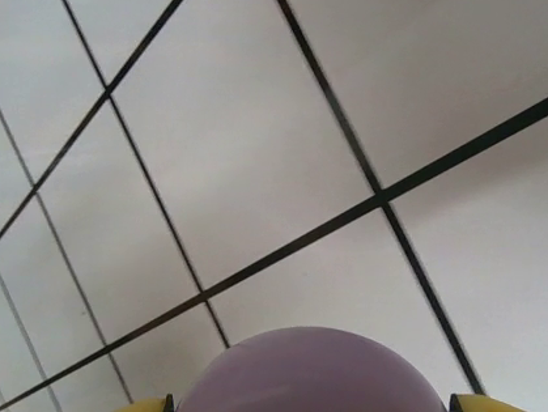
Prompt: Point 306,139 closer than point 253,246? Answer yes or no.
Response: yes

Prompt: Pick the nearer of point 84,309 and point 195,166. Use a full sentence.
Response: Depth-wise, of point 84,309 and point 195,166, the nearer is point 195,166.

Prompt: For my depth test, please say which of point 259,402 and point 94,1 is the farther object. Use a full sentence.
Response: Comparing how far point 259,402 and point 94,1 are from the camera, the farther is point 94,1.

